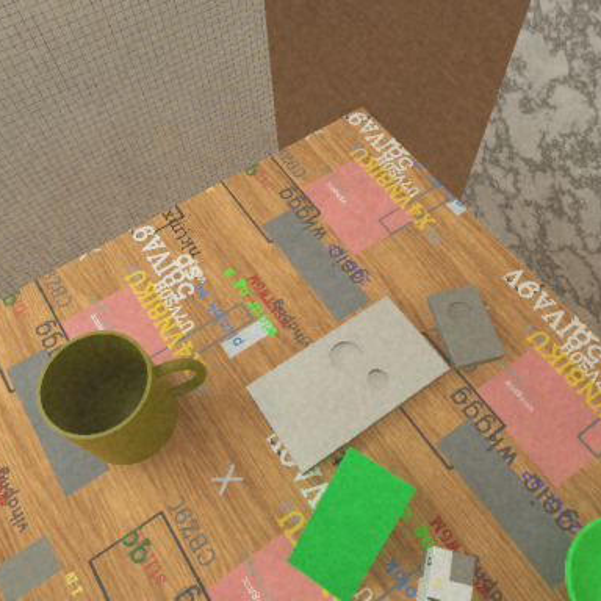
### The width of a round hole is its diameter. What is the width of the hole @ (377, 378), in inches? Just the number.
0.8

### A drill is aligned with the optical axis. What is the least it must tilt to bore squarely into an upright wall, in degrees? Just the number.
62

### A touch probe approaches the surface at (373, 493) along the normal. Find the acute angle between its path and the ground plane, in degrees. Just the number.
52

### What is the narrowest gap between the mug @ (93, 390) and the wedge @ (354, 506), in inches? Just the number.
5.3

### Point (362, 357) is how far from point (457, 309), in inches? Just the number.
4.2

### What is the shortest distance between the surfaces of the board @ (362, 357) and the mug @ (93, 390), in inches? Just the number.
1.5

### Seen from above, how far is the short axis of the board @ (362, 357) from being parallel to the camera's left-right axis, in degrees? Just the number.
59

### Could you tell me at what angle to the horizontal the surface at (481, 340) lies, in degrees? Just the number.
0

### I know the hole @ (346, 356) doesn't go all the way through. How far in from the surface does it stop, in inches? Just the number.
0.2

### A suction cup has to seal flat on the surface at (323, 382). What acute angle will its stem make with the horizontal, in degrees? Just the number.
90

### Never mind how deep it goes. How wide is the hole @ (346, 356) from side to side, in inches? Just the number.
1.2

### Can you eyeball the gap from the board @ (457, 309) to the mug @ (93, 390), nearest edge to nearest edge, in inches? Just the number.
8.7

